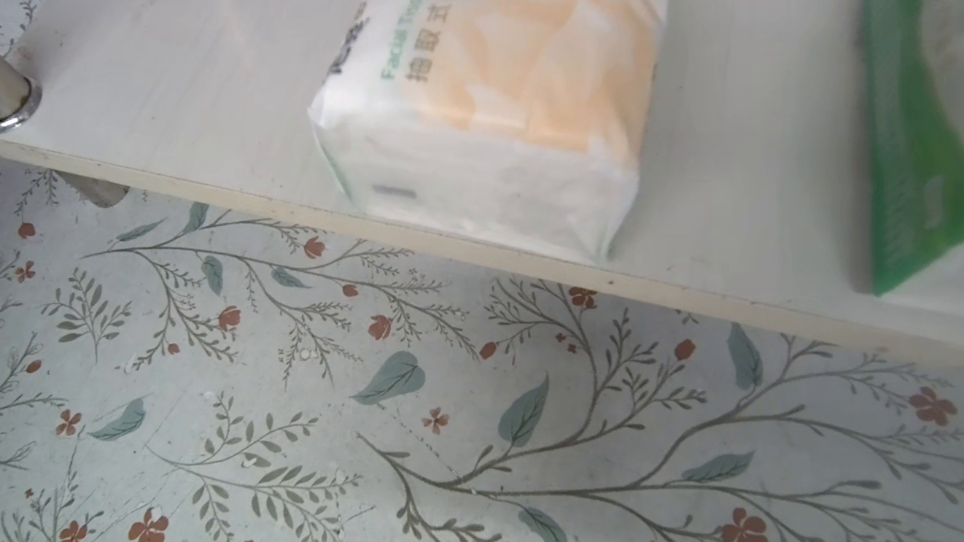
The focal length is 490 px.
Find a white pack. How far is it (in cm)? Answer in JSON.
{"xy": [479, 111], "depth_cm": 12.0}
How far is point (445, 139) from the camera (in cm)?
12.6
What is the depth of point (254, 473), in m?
0.22
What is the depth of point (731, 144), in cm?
17.4
